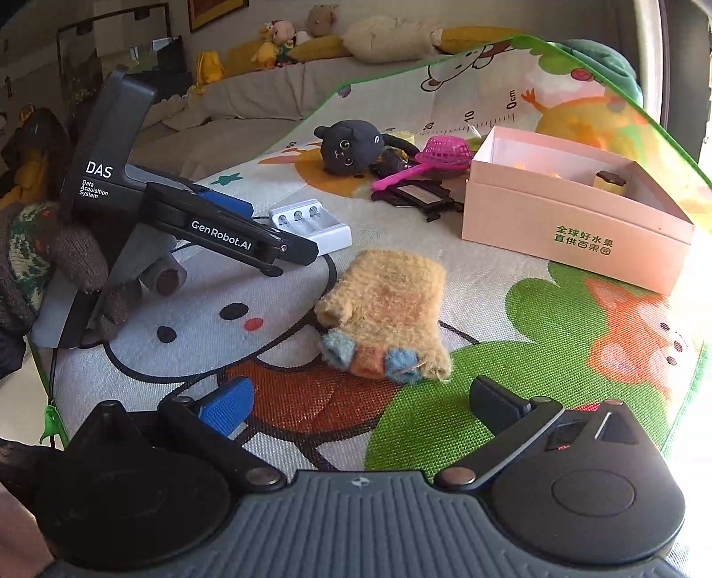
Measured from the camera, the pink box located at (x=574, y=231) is 21 cm away.
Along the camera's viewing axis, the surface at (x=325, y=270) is 24 cm out.
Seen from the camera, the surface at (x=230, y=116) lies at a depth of 164 cm.
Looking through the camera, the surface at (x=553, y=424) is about 7 cm away.
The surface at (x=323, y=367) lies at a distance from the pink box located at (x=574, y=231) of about 20 cm.
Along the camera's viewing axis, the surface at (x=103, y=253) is 15 cm out.
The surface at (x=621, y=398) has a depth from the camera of 14 cm.
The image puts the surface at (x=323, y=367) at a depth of 17 cm.
